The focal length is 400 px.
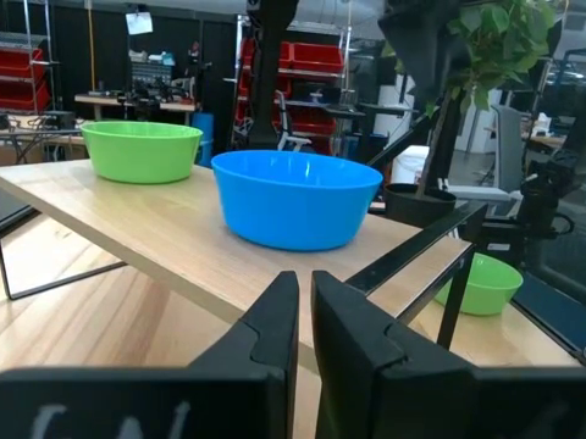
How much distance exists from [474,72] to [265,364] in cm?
62.5

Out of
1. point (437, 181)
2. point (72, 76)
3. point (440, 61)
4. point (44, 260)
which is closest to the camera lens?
point (440, 61)

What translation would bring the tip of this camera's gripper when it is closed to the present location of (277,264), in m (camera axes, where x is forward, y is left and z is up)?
(0.124, 0.013, -0.006)

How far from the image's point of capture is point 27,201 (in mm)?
310

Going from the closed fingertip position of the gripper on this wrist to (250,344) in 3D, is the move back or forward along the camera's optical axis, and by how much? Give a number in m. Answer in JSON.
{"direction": "back", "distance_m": 0.044}

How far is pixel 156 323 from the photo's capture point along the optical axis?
434 mm

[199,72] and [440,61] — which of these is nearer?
[440,61]

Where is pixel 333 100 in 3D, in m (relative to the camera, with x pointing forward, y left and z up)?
(3.722, -0.375, 1.109)

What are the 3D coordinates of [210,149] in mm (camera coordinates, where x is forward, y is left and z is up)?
(3625, 766, 648)

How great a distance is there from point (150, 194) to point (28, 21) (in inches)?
162.98

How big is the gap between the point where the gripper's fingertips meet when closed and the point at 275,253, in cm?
14.2

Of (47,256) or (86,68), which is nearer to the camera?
(47,256)

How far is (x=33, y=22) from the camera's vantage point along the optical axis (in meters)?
3.396

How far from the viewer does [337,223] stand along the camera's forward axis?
249 mm

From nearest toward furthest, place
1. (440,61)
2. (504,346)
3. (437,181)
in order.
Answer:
(440,61), (504,346), (437,181)

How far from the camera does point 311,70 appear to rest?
3669 mm

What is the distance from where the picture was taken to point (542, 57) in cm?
57.4

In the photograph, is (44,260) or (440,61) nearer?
(440,61)

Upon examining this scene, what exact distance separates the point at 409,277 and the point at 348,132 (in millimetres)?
3513

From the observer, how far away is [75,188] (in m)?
0.332

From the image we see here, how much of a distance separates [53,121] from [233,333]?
2.124 meters

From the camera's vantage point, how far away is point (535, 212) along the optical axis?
0.843m

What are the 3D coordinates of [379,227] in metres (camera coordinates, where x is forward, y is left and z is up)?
(0.324, -0.069, -0.006)

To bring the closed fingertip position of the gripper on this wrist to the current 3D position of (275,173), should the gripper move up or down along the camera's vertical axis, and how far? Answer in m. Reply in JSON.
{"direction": "up", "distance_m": 0.058}

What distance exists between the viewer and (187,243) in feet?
0.825

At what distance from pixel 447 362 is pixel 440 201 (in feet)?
2.133

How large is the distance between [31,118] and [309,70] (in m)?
2.453
